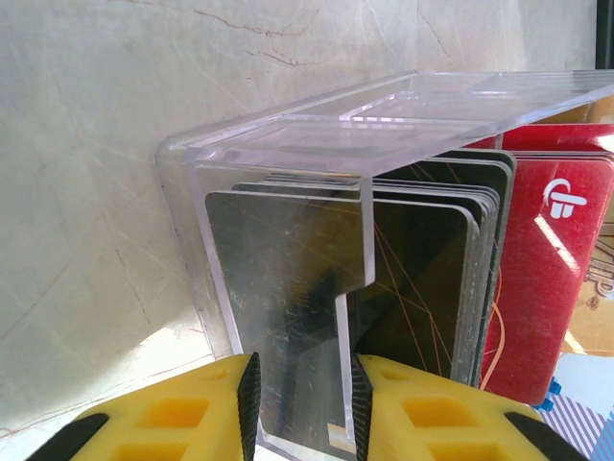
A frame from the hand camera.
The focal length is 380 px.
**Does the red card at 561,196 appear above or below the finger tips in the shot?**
Above.

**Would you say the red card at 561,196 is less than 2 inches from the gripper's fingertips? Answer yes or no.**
No.

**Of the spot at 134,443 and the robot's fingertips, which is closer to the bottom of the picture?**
The spot at 134,443.

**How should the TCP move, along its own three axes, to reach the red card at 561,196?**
Right: 2.5 inches, then up: 1.6 inches, then forward: 0.7 inches.

